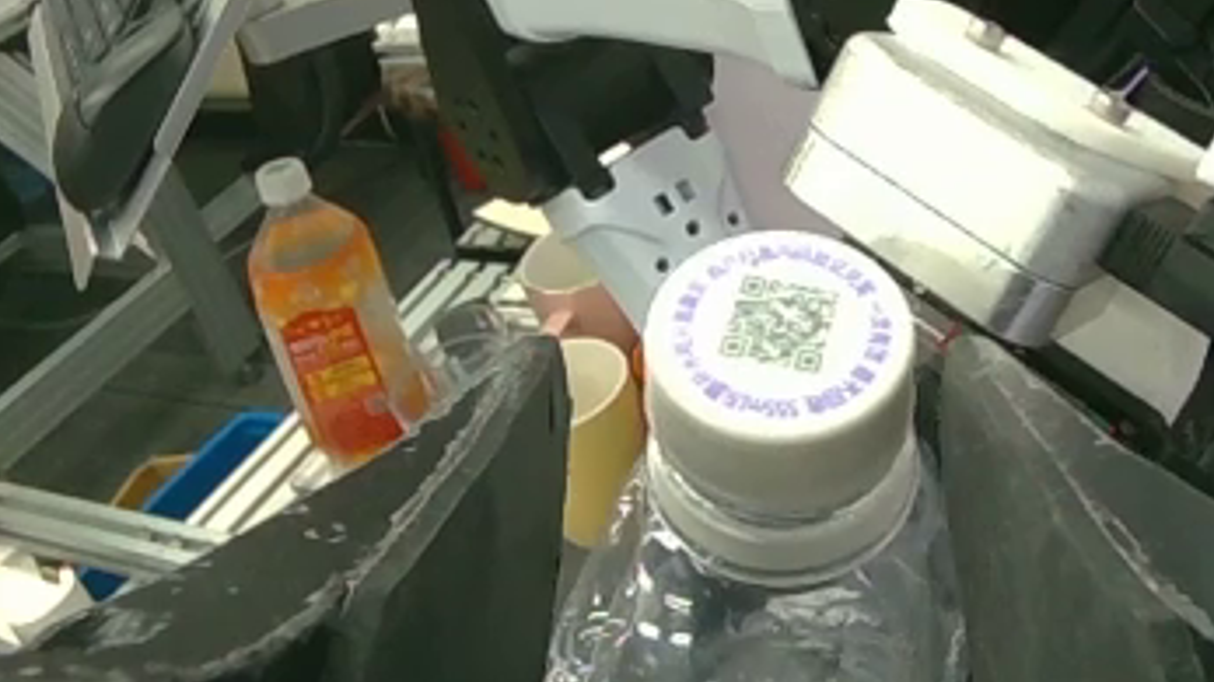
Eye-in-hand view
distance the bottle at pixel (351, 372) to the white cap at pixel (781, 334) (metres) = 0.787
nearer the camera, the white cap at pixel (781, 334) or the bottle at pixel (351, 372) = white cap
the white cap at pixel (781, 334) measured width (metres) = 0.027
